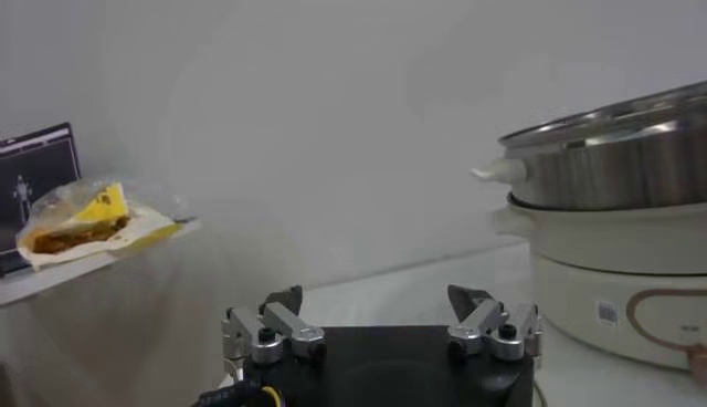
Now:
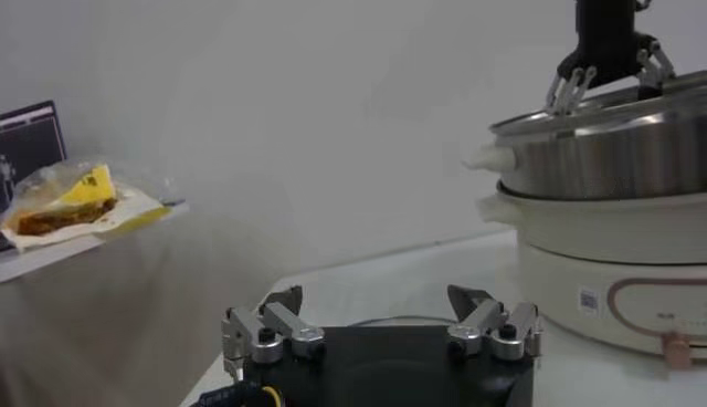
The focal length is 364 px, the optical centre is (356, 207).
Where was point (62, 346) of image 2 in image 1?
[73, 365]
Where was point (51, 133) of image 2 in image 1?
[67, 154]
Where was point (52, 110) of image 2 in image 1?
[68, 131]
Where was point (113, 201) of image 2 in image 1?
[125, 219]
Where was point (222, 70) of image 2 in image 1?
[232, 89]
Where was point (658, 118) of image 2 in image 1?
[670, 127]
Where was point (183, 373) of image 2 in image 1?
[193, 392]
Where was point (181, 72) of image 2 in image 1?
[193, 92]
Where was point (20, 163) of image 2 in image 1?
[37, 183]
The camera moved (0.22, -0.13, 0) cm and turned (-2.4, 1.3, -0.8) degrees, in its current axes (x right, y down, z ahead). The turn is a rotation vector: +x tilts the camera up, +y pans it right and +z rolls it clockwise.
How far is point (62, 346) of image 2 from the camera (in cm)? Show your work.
In image 1: (73, 365)
Lens distortion: small
Without the rotation = (73, 365) rotated by (2.4, -1.3, 0.8) degrees = (62, 346)
Disparity in x = 62 − 62 = 0 px, too small to triangulate
Depth by eye ≈ 90.7 cm
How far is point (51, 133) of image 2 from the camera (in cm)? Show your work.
In image 1: (67, 154)
Lens distortion: small
Without the rotation = (67, 154) rotated by (2.4, -1.3, 0.8) degrees = (52, 133)
Disparity in x = 52 − 51 = 1 px, too small to triangulate
Depth by eye ≈ 71.0 cm
